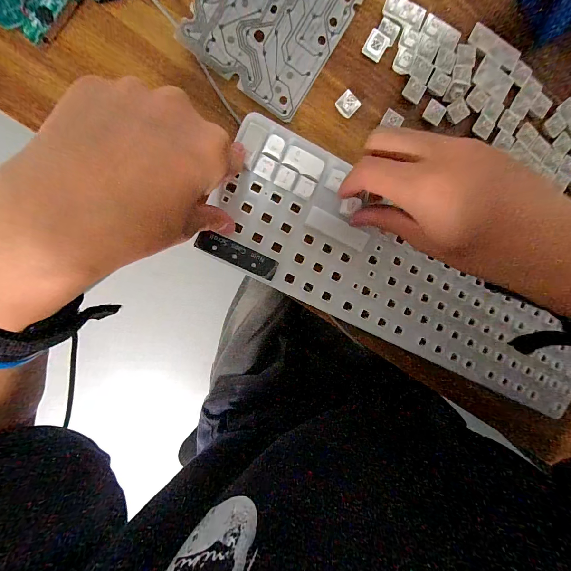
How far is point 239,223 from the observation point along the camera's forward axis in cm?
25.1

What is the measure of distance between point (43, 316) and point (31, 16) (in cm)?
24.1

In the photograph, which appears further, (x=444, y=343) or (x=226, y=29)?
(x=444, y=343)

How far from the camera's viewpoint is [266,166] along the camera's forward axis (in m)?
0.24

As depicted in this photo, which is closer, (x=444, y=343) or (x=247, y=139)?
(x=247, y=139)

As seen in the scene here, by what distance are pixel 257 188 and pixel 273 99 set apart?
0.251 ft

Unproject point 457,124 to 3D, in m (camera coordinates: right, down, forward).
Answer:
(0.160, -0.149, 0.269)

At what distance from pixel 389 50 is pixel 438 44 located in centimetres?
4.4

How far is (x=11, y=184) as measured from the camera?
119 mm

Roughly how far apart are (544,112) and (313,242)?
0.26 metres

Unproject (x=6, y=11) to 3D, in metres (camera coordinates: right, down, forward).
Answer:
(-0.210, -0.207, 0.219)

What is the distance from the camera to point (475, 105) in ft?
0.88

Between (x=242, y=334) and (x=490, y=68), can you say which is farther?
(x=242, y=334)

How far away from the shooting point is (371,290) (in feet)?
0.89

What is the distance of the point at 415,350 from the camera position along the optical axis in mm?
283

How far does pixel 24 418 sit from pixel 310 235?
0.983 feet

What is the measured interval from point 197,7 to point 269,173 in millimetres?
139

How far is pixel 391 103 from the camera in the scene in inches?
10.47

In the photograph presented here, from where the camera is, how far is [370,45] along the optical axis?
25.1 cm

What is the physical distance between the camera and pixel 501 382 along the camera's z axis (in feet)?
0.99

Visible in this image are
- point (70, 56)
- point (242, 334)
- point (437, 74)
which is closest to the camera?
point (70, 56)

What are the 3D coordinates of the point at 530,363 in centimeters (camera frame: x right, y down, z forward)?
(25.5, 8.1, 30.2)

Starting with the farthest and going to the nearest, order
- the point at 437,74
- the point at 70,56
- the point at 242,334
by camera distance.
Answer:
the point at 242,334, the point at 437,74, the point at 70,56
